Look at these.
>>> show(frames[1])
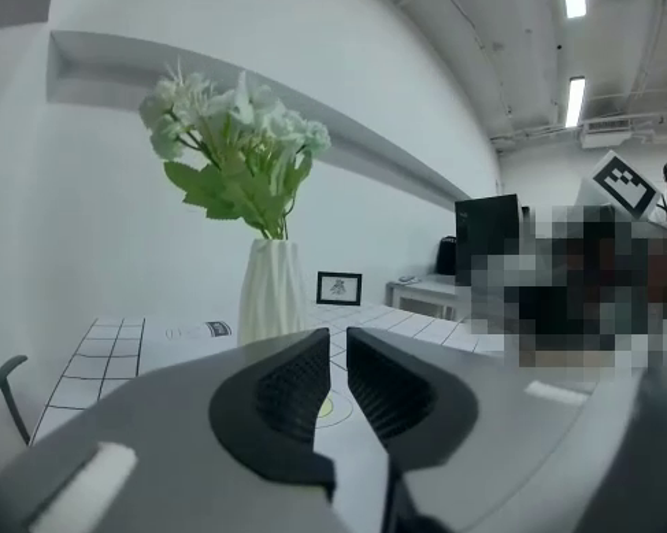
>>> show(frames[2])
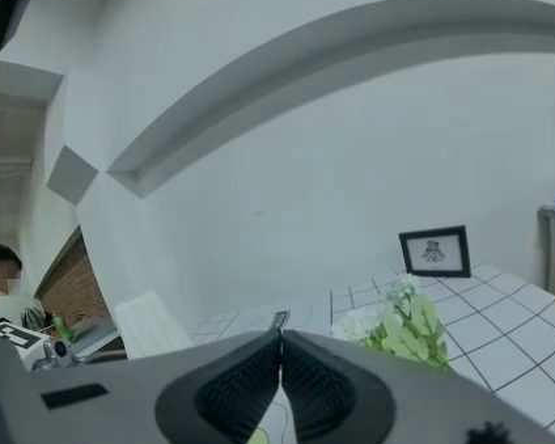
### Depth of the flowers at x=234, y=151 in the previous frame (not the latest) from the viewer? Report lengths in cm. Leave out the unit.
12.9

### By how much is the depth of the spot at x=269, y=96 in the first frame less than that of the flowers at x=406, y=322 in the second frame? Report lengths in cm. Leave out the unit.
7.0

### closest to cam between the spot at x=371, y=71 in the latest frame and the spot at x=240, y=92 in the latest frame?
spot at x=371, y=71 in the latest frame

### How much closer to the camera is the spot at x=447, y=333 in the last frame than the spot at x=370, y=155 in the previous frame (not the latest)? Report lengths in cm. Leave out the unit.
78.5

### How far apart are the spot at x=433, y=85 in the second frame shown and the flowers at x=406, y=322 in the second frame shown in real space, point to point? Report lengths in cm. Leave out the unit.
68.5

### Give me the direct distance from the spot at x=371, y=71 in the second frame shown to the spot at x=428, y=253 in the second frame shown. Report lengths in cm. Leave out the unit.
56.0

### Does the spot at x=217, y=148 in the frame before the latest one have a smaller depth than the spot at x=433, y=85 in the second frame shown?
yep

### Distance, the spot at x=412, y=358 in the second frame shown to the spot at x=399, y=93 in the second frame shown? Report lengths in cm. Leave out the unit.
67.0

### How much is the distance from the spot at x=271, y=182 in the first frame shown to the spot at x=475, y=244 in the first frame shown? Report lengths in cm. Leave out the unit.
115.3

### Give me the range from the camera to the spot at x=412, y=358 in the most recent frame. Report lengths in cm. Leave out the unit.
15.4

